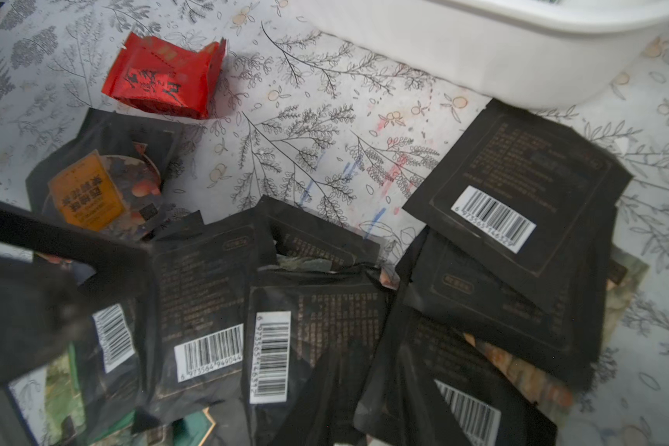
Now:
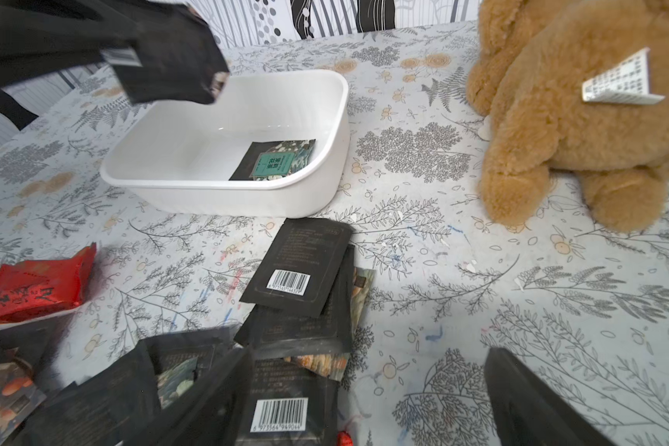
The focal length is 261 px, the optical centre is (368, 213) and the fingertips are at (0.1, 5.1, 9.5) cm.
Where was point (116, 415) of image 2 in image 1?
[235, 289]
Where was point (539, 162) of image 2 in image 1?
out of view
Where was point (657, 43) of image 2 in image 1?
out of view
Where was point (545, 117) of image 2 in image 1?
out of view
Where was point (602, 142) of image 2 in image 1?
out of view
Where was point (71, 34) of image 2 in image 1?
out of view
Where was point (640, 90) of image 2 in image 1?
out of view
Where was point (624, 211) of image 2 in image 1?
out of view
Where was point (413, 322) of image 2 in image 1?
out of view
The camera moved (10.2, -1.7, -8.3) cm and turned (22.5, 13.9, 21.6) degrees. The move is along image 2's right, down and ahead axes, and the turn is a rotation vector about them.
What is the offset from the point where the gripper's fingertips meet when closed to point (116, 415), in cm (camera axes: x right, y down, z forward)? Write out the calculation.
In image 1: (235, 289)
Lens distortion: small, but non-square pixels can throw off triangulation
Depth ≈ 18.4 cm
Right of the camera ≈ -17.8 cm
Down from the camera ≈ 13.3 cm
Offset = (right, down, depth) - fingertips = (-17.8, 13.3, 18.4) - (0.1, 5.1, 9.5) = (-17.9, 8.2, 8.9) cm
Would the fingertips close on that exact spot? no
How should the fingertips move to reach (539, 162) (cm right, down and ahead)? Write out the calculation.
In image 1: out of view, so can't triangulate
Depth ≈ 18.5 cm
Right of the camera ≈ 12.1 cm
Down from the camera ≈ -3.4 cm
Offset = (right, down, depth) - fingertips = (12.1, -3.4, 18.5) - (0.1, 5.1, 9.5) = (12.0, -8.5, 9.0) cm
Would the fingertips close on that exact spot? no
